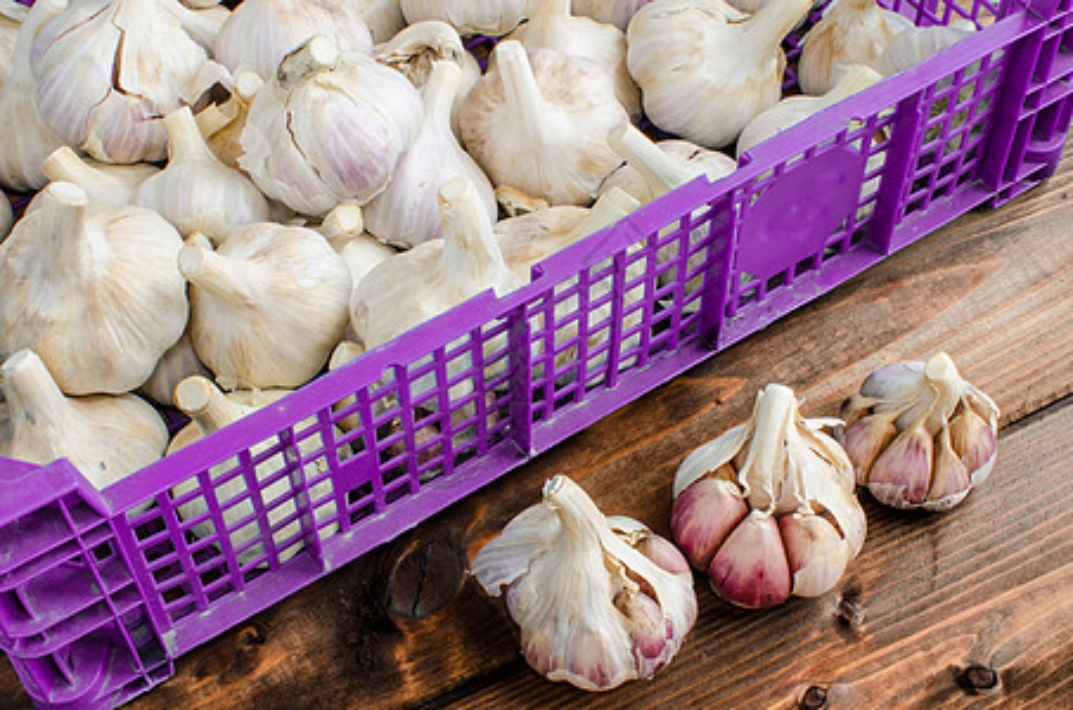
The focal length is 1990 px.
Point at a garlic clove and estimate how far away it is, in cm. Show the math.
Position in the image: (752, 564)
Opposite edges: (747, 607), (759, 512)
Size in the image = sqrt((759 - 747)^2 + (607 - 512)^2) = 96 px
Actual size ≈ 2.5 cm
Depth = focal length * actual size / size in the image = 1990 * 2.5 / 96 = 51.8 cm
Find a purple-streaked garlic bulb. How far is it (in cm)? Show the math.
Position in the image: (768, 507)
Opposite edges: (759, 607), (780, 386)
Size in the image = sqrt((780 - 759)^2 + (607 - 386)^2) = 222 px
Actual size ≈ 5.8 cm
Depth = focal length * actual size / size in the image = 1990 * 5.8 / 222 = 52.0 cm
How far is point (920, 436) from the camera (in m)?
0.54
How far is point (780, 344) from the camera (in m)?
0.60
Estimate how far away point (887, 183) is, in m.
0.59
